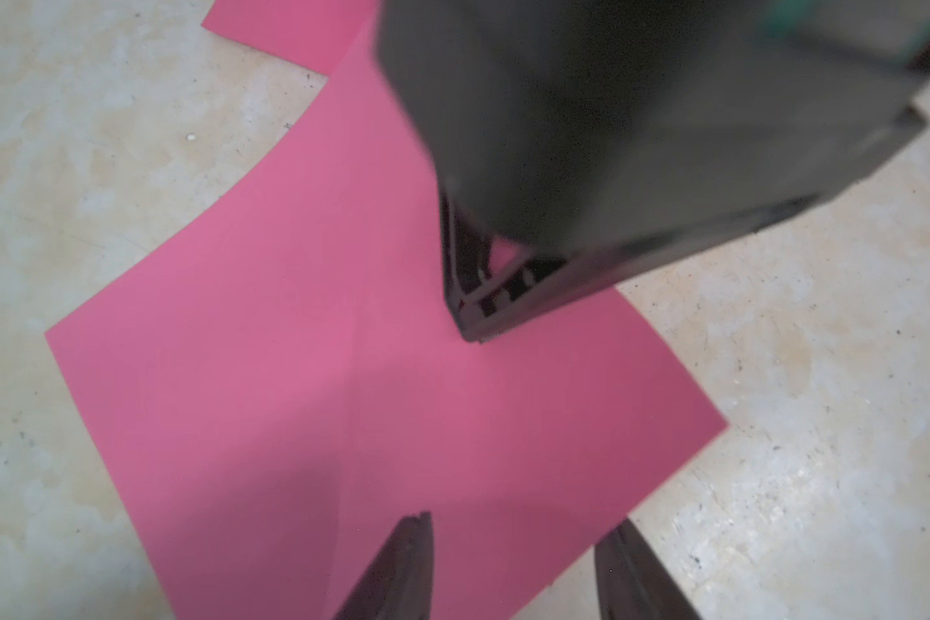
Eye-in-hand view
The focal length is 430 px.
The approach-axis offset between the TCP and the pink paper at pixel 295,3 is 17.2 cm.
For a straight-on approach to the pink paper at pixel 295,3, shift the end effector 9.4 cm left and 10.2 cm up.
